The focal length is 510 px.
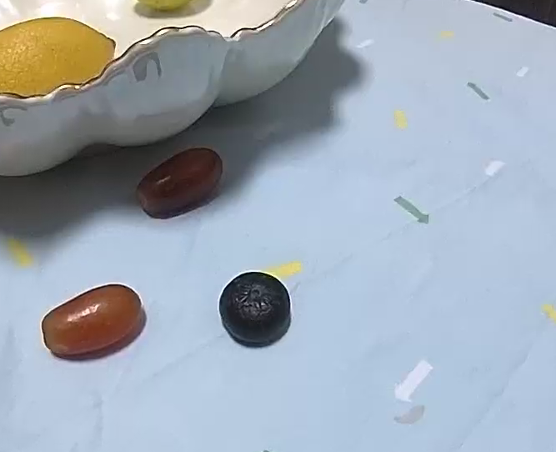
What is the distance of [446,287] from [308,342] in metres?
0.05

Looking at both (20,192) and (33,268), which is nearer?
(33,268)

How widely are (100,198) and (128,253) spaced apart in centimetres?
3.3

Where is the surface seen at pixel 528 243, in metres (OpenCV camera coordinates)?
(0.095, 0.001, 0.181)

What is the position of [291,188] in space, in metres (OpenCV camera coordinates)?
(0.005, -0.014, 0.195)

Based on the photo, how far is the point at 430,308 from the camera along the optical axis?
159mm

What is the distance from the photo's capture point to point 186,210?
184 millimetres

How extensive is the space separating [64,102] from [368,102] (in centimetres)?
14.5

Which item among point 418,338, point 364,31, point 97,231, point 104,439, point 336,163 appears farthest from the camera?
point 364,31

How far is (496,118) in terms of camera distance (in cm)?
23.9

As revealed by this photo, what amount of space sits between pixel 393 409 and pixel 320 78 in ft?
0.57

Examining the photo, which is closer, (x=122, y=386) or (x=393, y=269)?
(x=122, y=386)

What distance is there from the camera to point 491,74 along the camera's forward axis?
0.892 ft

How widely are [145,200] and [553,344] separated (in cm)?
14.8

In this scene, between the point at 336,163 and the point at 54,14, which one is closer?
the point at 336,163

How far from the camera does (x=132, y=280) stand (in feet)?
0.53

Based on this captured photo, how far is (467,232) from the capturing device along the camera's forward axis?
0.600 ft

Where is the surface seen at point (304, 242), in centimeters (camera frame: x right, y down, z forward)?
(0.9, 0.5, 17.6)

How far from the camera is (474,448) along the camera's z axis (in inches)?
4.96

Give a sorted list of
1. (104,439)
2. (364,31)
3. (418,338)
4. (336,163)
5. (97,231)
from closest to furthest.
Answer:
1. (104,439)
2. (418,338)
3. (97,231)
4. (336,163)
5. (364,31)

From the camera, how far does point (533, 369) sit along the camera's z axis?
14.4cm

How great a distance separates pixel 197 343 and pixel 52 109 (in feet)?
0.27

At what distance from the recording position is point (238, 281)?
15.1 cm
